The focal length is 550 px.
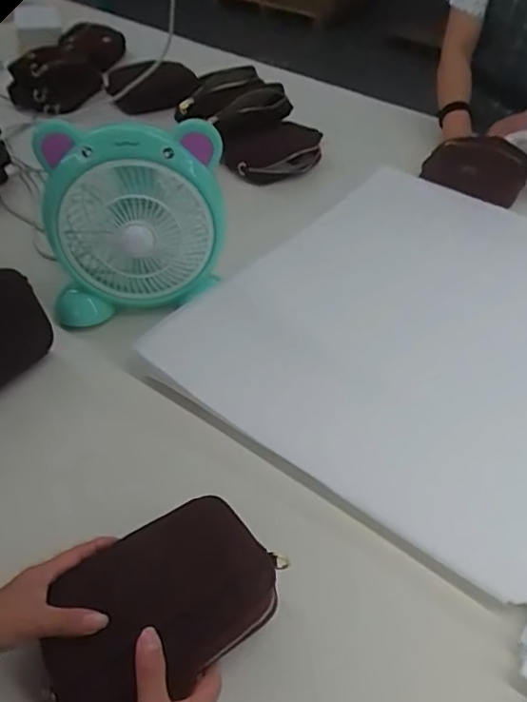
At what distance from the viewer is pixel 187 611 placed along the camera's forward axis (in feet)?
1.500

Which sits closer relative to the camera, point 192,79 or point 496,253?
point 496,253

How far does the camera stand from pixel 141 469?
26.50 inches

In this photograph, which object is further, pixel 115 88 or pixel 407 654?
pixel 115 88

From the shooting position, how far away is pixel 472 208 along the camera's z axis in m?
0.963

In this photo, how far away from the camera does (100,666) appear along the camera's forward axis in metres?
0.437

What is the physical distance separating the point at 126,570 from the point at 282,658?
0.197 m

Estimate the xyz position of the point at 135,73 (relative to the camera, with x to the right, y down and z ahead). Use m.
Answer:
(-0.247, -0.535, 1.065)

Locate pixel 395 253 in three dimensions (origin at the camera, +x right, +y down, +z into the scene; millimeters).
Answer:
(217, -161, 908)

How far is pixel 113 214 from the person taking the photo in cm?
69.5

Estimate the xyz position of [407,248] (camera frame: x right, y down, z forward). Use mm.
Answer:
(240, -170, 919)

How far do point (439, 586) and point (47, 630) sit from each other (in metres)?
0.368

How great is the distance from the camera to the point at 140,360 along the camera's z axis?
710 millimetres

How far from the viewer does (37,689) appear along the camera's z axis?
1.558ft

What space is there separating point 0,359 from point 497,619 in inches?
25.10

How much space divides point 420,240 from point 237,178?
1.174ft

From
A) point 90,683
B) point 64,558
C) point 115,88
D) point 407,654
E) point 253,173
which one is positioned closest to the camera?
point 90,683

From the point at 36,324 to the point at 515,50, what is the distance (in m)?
1.028

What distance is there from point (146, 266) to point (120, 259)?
3.5 centimetres

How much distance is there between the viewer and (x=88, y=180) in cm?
68.6

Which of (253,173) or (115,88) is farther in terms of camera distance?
(115,88)

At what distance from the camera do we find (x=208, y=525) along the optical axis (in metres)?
0.520

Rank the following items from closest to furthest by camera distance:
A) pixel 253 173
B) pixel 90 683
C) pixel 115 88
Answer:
pixel 90 683 < pixel 253 173 < pixel 115 88
